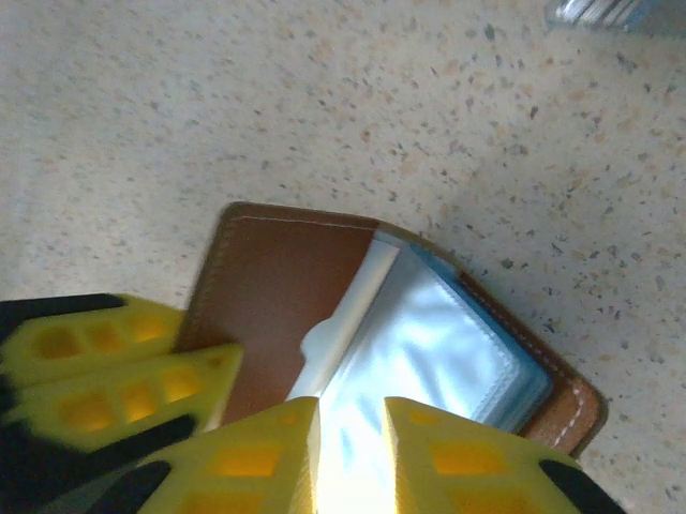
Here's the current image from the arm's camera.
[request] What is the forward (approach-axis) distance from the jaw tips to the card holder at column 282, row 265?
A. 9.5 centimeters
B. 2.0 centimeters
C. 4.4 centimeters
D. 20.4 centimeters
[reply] C
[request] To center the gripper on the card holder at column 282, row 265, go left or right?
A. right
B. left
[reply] B
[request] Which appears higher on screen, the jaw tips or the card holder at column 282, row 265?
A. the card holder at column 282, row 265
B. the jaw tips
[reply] A
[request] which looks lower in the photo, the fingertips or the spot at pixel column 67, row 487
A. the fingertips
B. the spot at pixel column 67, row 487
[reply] B
